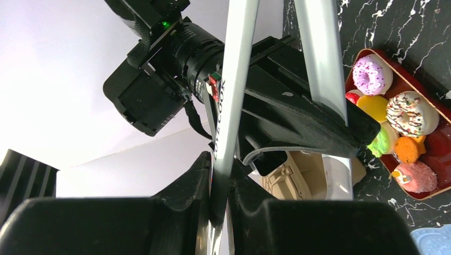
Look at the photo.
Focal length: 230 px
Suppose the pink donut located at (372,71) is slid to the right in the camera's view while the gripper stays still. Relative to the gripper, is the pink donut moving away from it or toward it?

away from it

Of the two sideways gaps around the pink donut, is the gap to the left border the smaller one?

no

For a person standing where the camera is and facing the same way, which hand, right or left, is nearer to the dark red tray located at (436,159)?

right

